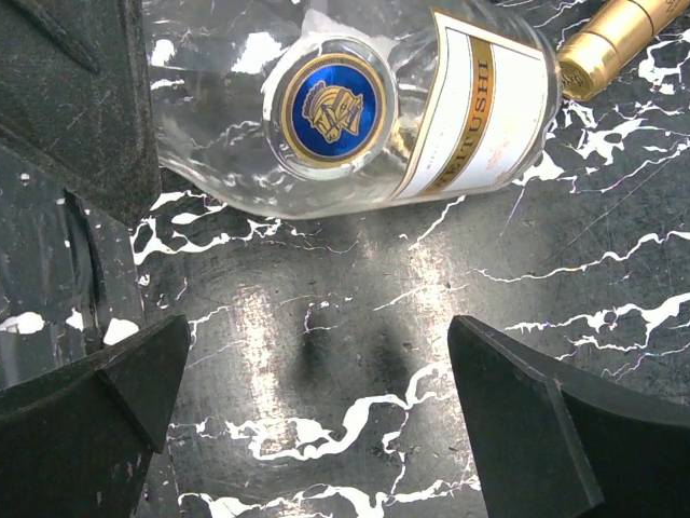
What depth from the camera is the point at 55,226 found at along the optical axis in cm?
27.7

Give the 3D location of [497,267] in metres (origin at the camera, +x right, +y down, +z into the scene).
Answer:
(0.084, 0.004, 0.261)

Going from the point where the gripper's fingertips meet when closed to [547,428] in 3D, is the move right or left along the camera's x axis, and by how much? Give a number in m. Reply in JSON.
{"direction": "right", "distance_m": 0.045}

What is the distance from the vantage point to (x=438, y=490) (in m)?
0.25

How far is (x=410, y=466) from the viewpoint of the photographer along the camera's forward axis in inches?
9.80

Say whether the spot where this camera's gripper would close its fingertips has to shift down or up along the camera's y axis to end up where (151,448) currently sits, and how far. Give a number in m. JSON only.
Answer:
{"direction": "down", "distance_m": 0.028}

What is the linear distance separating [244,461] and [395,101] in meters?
0.21

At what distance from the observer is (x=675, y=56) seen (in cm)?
27.3

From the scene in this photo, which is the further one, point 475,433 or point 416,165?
point 416,165

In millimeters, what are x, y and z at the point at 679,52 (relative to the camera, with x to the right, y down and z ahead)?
(190, -117, 273)

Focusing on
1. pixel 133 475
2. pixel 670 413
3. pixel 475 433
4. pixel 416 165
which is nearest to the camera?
pixel 670 413

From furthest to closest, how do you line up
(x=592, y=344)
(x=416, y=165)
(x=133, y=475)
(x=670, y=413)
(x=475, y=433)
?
(x=592, y=344) > (x=416, y=165) > (x=475, y=433) > (x=133, y=475) > (x=670, y=413)

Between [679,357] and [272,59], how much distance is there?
256mm

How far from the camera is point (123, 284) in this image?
272 millimetres

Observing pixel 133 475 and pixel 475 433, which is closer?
pixel 133 475

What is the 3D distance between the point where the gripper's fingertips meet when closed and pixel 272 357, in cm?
12.0

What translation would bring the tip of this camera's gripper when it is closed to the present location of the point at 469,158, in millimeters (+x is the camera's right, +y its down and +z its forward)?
(54, -57, 23)

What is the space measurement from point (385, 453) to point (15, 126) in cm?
22.5

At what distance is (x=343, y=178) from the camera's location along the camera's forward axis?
0.15m

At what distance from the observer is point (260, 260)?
0.27 metres

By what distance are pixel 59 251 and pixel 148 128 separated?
0.707ft

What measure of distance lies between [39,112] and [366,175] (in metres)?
0.09

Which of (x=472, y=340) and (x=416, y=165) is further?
(x=416, y=165)

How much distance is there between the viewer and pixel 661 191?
0.863ft

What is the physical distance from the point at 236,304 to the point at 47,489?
0.19 metres

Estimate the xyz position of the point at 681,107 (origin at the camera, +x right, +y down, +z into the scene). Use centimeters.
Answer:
(18.8, -8.5, 26.9)

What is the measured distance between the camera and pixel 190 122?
12.9 centimetres
